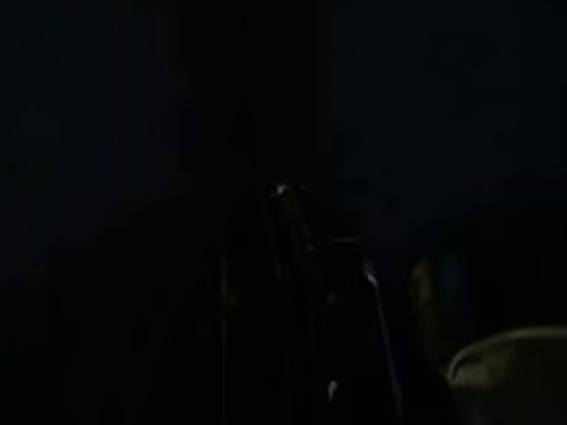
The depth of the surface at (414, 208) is 62.7 centimeters.
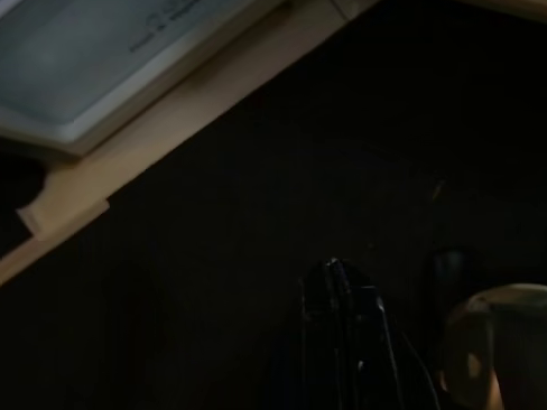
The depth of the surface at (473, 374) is 32.2 centimeters.
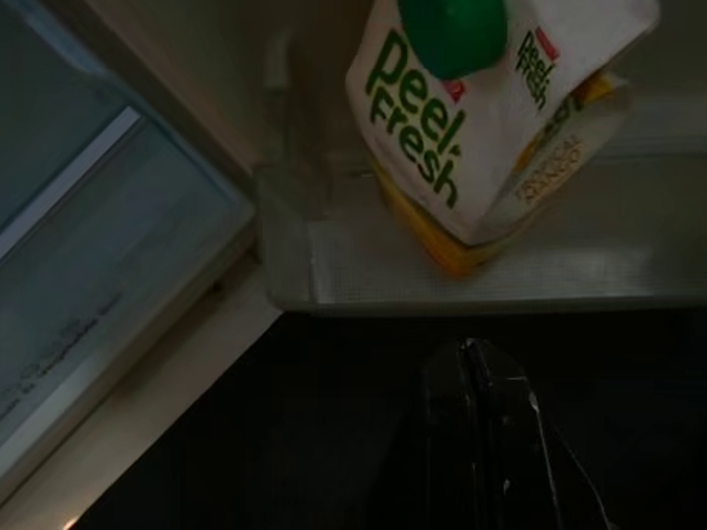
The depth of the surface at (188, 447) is 64.1 centimeters.
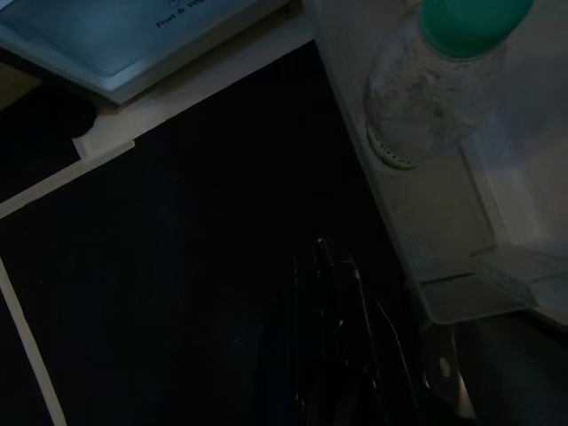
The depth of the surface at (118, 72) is 61.0 centimeters.
